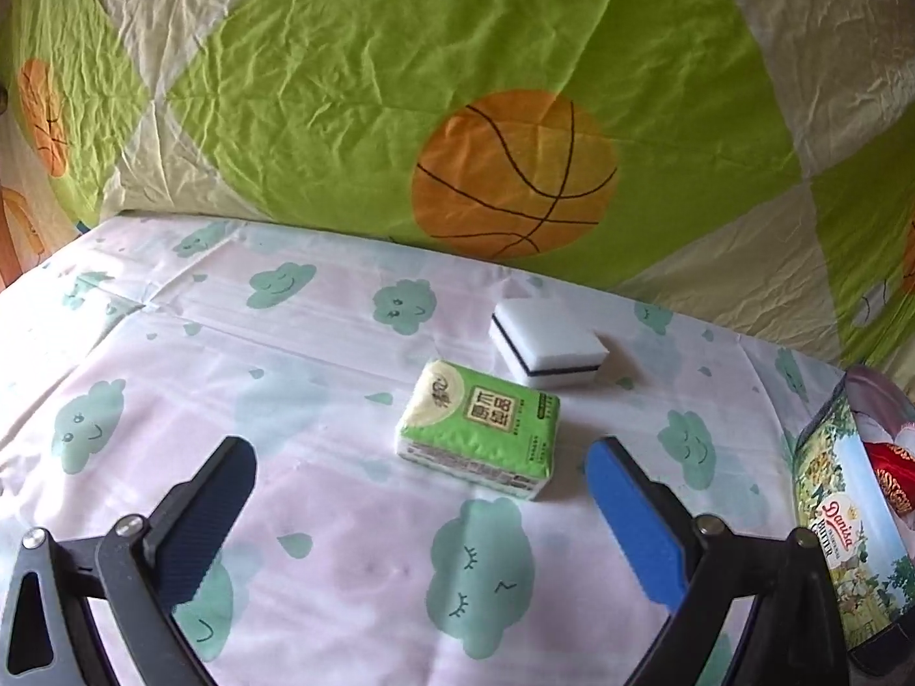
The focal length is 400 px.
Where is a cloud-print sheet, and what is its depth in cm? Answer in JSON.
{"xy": [170, 403], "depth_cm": 18.1}
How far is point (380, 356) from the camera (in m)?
0.24
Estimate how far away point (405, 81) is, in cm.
23.1
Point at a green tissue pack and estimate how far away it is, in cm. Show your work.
Pixel: (479, 436)
Edges: (406, 404), (553, 453)
Size in pixels = √((553 - 406)² + (453 - 404)²) = 155 px
True size ≈ 6.8 cm
Depth = focal length · true size / size in pixels = 400 · 6.8 / 155 = 17.5 cm
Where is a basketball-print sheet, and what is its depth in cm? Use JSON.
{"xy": [431, 77], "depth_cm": 22.6}
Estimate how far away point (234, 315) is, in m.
0.25
